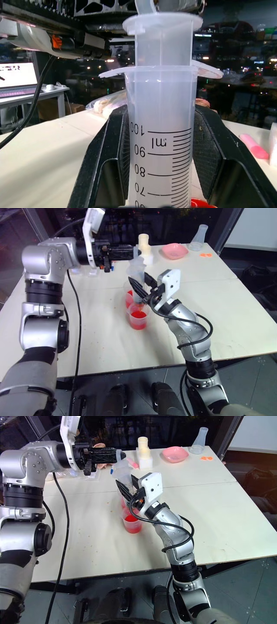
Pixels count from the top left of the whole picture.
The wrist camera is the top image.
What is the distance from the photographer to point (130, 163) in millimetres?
84

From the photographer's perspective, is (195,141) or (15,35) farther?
(15,35)

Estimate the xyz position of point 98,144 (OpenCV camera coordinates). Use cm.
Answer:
(-1.4, 1.6, 6.6)

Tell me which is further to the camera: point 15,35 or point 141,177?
point 15,35

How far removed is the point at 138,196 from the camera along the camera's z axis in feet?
0.282

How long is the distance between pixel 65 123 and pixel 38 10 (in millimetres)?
655

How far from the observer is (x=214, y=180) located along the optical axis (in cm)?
6.3

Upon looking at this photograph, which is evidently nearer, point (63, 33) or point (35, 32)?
point (63, 33)

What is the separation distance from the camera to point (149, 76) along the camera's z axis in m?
0.071

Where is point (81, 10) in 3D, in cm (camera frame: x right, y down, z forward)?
(-3.0, -5.2, 9.4)

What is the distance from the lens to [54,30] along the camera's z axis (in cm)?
9.4

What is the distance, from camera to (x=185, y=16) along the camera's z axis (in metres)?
0.068

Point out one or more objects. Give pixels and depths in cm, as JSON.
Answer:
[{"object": "syringe", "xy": [160, 130], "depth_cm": 7.4}, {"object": "white plunger", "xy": [162, 38], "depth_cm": 7.1}]

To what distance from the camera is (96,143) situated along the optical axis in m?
0.066

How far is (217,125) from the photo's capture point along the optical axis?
0.071 m

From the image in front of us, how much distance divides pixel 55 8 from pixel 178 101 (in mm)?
86

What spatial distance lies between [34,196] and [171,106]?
1.231ft

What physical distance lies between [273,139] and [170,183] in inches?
17.58
